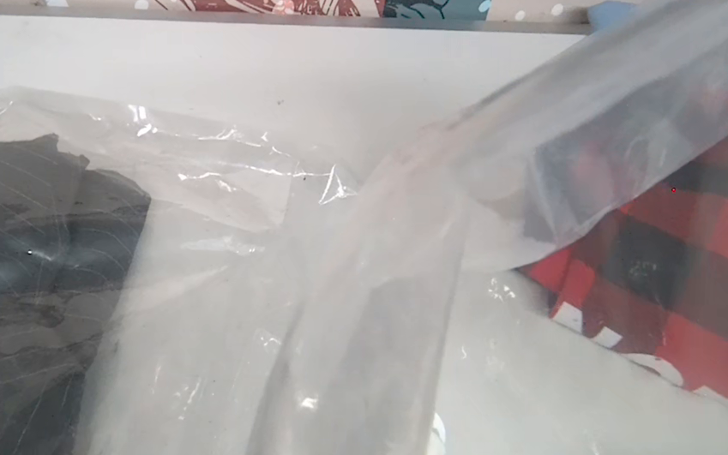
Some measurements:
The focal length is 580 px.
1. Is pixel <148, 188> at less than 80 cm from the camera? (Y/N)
Y
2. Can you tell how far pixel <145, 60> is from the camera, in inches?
16.3
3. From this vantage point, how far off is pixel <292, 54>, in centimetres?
44.4
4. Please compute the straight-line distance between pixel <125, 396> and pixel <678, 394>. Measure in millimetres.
284
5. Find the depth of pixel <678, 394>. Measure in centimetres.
34.2
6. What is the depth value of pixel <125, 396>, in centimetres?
27.2
